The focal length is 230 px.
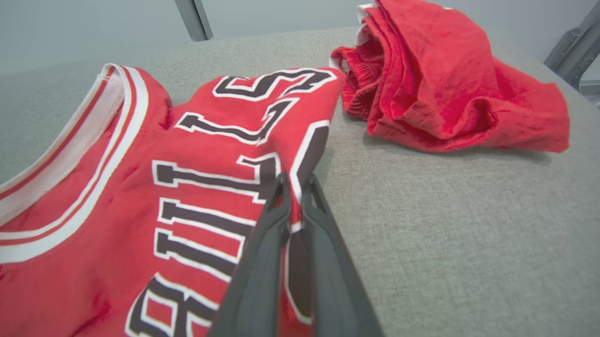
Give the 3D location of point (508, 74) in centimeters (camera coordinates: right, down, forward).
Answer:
(16.3, -7.3, 17.2)

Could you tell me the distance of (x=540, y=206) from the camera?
5.71 inches

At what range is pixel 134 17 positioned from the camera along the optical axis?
0.565m

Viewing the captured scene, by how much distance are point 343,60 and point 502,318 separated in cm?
22.9

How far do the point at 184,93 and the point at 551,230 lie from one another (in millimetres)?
317

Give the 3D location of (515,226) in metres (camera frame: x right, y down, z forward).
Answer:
(0.136, 0.037, 0.139)

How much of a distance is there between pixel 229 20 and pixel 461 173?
64.0cm

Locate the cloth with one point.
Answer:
(140, 187)

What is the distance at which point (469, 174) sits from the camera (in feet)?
0.527

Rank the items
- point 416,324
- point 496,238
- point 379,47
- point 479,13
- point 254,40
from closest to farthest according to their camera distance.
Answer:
1. point 416,324
2. point 496,238
3. point 379,47
4. point 254,40
5. point 479,13

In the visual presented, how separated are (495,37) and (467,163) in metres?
0.252

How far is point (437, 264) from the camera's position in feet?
0.428

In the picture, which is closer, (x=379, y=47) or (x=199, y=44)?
(x=379, y=47)

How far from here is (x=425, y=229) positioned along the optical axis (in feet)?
0.464

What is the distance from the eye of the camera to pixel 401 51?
0.497 feet

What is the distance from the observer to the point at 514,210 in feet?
0.473

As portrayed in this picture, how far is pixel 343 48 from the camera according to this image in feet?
0.709

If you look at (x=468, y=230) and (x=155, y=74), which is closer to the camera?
(x=468, y=230)
